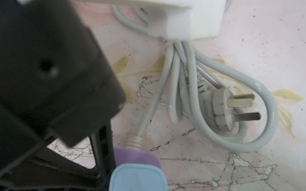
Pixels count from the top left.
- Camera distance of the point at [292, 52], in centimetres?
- 21.0 centimetres from the camera.
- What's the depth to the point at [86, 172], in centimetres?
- 9.5 centimetres from the camera.
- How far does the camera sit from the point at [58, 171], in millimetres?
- Somewhere near 79 millimetres.
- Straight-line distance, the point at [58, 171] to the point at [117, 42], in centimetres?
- Around 14.4 centimetres.
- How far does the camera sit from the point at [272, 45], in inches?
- Looks like 8.3 inches.
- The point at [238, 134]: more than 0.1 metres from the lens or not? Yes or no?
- yes
